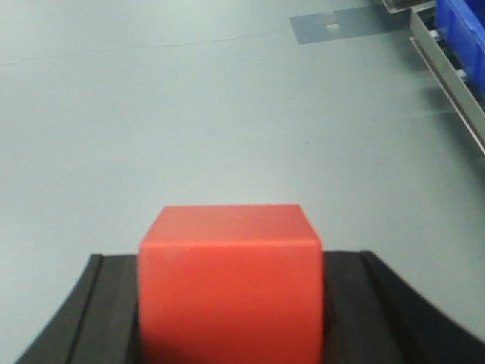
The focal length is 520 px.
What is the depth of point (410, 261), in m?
1.199
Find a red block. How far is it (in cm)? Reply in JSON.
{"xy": [231, 275], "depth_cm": 9.3}
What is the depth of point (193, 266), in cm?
9.3
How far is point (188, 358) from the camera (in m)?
0.096
